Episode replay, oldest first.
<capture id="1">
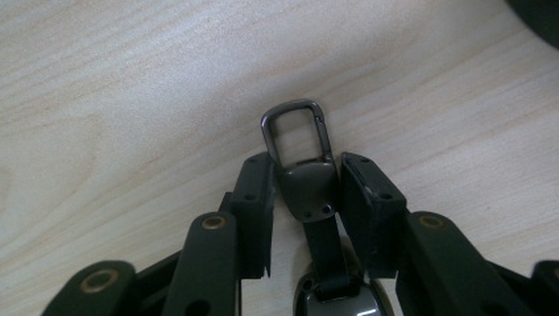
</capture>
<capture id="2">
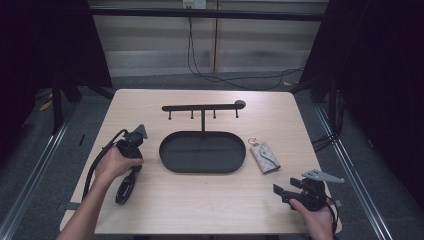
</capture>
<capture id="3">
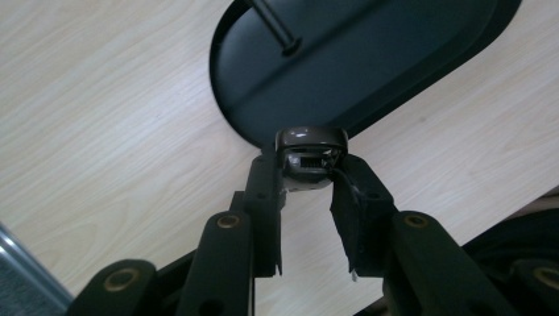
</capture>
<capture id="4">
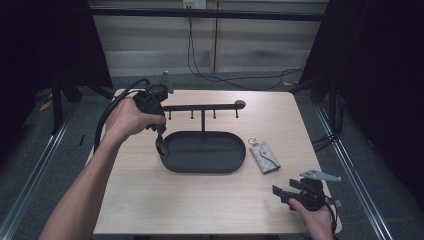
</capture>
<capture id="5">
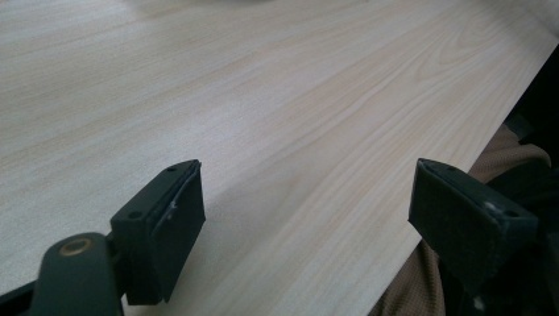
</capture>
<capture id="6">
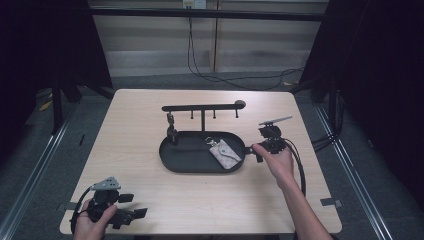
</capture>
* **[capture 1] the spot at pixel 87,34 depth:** 91 millimeters
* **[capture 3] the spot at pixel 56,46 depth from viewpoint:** 252 millimeters
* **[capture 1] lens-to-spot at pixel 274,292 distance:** 125 millimeters
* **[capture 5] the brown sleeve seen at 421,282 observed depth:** 231 millimeters
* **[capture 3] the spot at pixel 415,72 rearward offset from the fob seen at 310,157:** 177 millimeters
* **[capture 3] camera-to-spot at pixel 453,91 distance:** 285 millimeters
